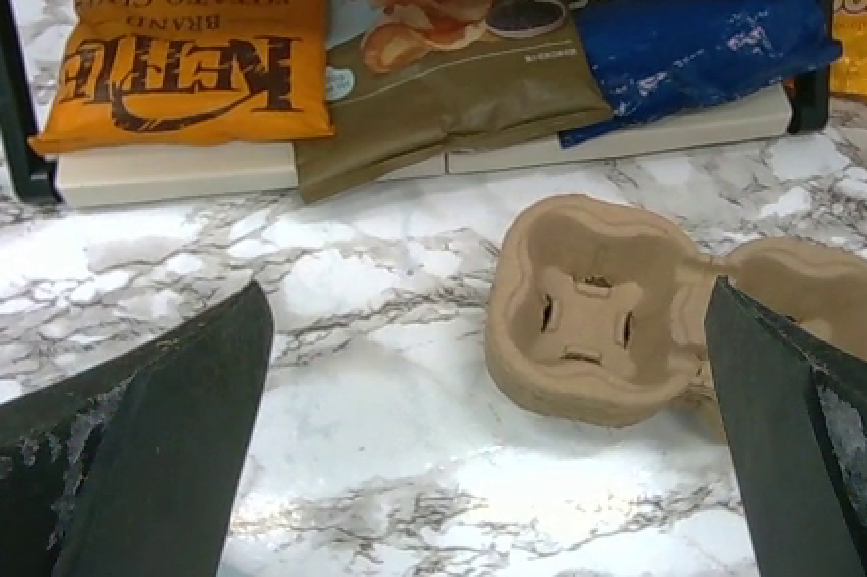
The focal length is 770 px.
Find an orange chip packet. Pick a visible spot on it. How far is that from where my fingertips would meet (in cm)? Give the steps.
Where the fingertips would meet: pixel (485, 310), depth ~ 14.9 cm
Orange chip packet: pixel (195, 46), depth ~ 45.5 cm
Forward = object depth - fingertip depth = 45.5 - 14.9 = 30.6 cm
Right of the fingertips ~ -18.5 cm
Down from the fingertips ~ -11.6 cm
Distance = sqrt(forward**2 + right**2 + down**2) = sqrt(30.6**2 + (-18.5)**2 + (-11.6)**2) = 37.6 cm
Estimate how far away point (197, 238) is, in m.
0.468
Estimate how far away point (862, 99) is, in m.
0.554
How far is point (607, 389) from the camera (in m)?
0.362
